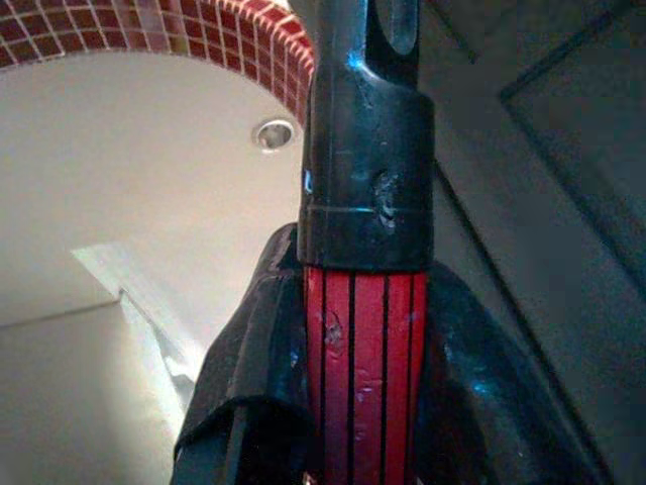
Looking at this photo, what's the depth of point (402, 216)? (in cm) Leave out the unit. 6.3
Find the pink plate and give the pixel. Pink plate not found
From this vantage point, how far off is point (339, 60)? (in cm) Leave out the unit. 6.3
